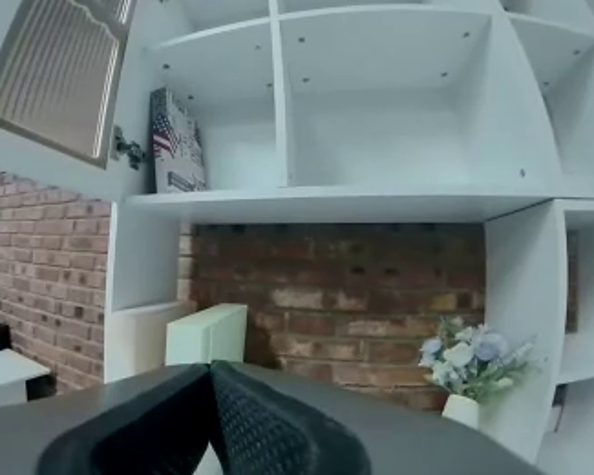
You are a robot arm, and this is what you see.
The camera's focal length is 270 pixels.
[request] So how far away from us is the surface at column 31, row 94 in this picture in mm? Roughly is fine. Use a full sentence.
[reply] In this image, the depth of the surface at column 31, row 94 is roughly 212mm.
[request] closer one? the surface at column 233, row 39 / the surface at column 265, row 225
Use a full sentence.
[reply] The surface at column 233, row 39 and the surface at column 265, row 225 differ in depth, and the closer of them is the surface at column 233, row 39.
[request] Between the surface at column 434, row 369 and the surface at column 225, row 13, which is nearer the lens? Use a full sentence.
[reply] Comparing the surface at column 225, row 13 and the surface at column 434, row 369, the smaller distance from the camera belongs to the surface at column 434, row 369.
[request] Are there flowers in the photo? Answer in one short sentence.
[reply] Yes, there is a bunch of pale flowers at the right.
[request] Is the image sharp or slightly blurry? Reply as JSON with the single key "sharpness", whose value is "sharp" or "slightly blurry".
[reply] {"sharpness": "slightly blurry"}
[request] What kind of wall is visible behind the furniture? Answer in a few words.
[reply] A brick wall
[request] Looking at this photo, is the door at column 63, row 39 or the surface at column 134, row 287 farther from where the picture was taken? Use a full sentence.
[reply] Out of the door at column 63, row 39 and the surface at column 134, row 287, the one further from the camera is the surface at column 134, row 287.
